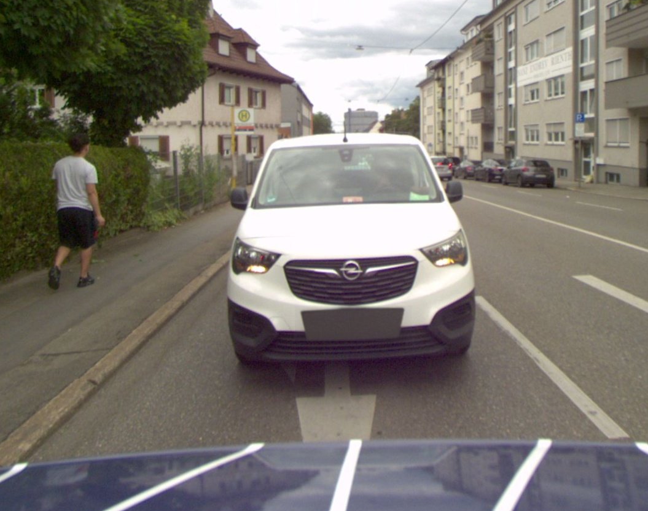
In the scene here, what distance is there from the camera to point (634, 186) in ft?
78.2

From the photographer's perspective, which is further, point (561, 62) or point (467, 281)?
point (561, 62)

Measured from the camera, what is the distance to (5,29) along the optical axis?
544cm

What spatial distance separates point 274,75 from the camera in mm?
33901

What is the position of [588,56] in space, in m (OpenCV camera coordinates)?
(14.38, -10.67, 28.05)

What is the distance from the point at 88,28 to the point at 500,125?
41275mm

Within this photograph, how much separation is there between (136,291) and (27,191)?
1.71 metres

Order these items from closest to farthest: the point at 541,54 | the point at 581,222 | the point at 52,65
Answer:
the point at 52,65 < the point at 581,222 < the point at 541,54

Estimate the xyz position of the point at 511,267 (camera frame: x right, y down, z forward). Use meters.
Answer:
(2.72, 0.15, 7.99)

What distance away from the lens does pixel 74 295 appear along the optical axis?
21.7 ft

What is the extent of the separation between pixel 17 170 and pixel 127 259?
2.75m

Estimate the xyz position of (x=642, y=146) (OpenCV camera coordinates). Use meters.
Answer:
(13.81, -4.66, 22.92)

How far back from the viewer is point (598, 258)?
8.43 meters

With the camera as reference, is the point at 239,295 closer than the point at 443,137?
Yes

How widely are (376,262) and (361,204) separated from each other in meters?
2.01

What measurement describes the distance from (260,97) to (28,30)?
29.6 m

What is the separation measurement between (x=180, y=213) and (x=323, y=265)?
35.5 ft

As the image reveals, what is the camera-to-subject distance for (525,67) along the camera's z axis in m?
36.5

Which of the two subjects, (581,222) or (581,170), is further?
(581,170)

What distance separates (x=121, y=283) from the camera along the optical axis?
752 cm

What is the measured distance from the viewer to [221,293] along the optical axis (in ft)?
12.8

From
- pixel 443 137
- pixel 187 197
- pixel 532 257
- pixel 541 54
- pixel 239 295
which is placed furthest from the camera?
pixel 443 137

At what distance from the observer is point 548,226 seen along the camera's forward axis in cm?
1192
